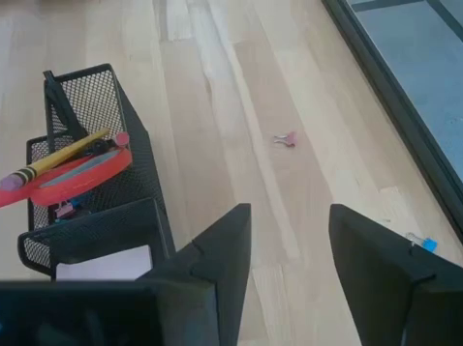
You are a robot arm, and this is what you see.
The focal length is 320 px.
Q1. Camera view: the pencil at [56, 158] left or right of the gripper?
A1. Left, as far as I can tell.

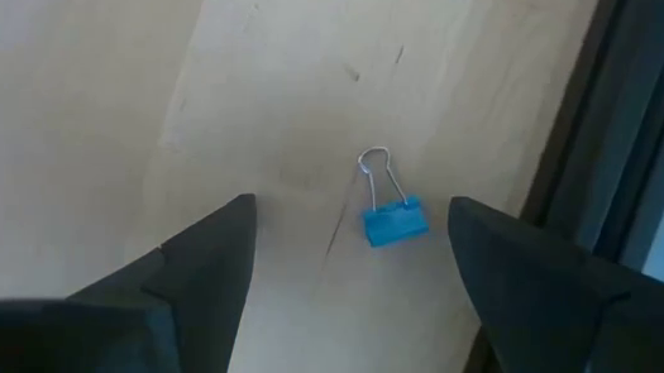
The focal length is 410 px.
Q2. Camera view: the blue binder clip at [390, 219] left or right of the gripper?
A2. Right, as far as I can tell.

